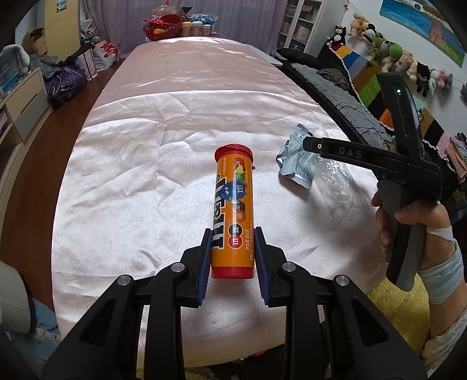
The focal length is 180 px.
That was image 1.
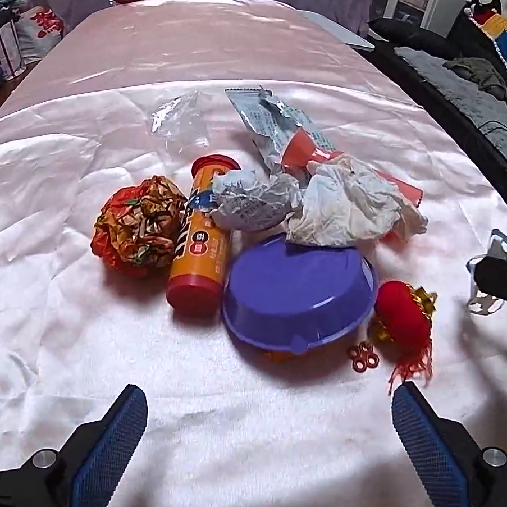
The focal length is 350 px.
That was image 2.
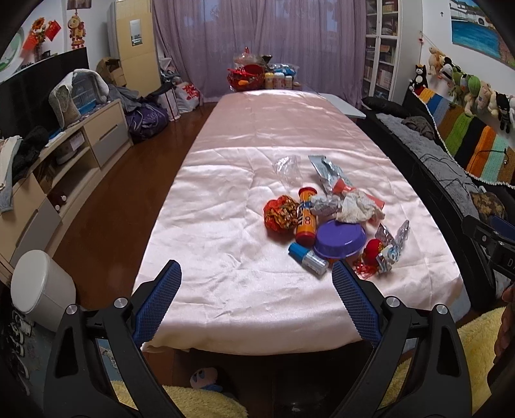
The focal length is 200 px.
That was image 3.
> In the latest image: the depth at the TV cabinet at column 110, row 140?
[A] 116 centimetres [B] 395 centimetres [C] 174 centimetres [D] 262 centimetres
A
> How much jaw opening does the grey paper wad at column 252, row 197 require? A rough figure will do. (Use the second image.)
4 centimetres.
